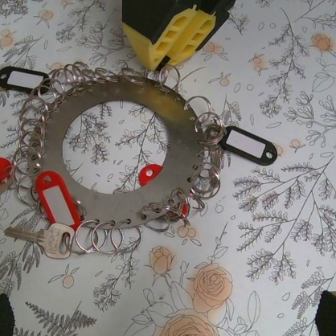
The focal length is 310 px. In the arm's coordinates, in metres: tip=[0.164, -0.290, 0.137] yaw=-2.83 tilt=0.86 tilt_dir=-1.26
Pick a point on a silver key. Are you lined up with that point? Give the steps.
Silver key: pixel (47, 239)
Going straight down, the gripper lands at: (165, 319)
Error right in the image ≈ -0.084 m
Error up in the image ≈ 0.054 m
Image right, in the arm's axes = (cos(yaw), sin(yaw)) = (cos(-2.83), sin(-2.83)) = (-0.952, -0.307)
Image up, in the arm's axes = (-sin(yaw), cos(yaw)) = (0.307, -0.952)
Move = error right · image right + error up · image up = -0.084 · (-0.952, -0.307) + 0.054 · (0.307, -0.952) = (0.097, -0.026) m
New position = tip + move = (0.164, -0.290) + (0.097, -0.026) = (0.261, -0.316) m
Distance to move = √(0.097² + (-0.026)²) = 0.100 m
Lined up (within 0.02 m)? 0.100 ≥ 0.02, so no
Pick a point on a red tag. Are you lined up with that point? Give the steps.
Red tag: pixel (58, 201)
Going straight down, the gripper lands at: (165, 319)
Error right in the image ≈ -0.076 m
Error up in the image ≈ 0.080 m
Image right, in the arm's axes = (cos(yaw), sin(yaw)) = (cos(-2.83), sin(-2.83)) = (-0.952, -0.307)
Image up, in the arm's axes = (-sin(yaw), cos(yaw)) = (0.307, -0.952)
Move = error right · image right + error up · image up = -0.076 · (-0.952, -0.307) + 0.080 · (0.307, -0.952) = (0.097, -0.053) m
New position = tip + move = (0.164, -0.290) + (0.097, -0.053) = (0.261, -0.343) m
Distance to move = √(0.097² + (-0.053)²) = 0.111 m
Lined up (within 0.02 m)? 0.111 ≥ 0.02, so no
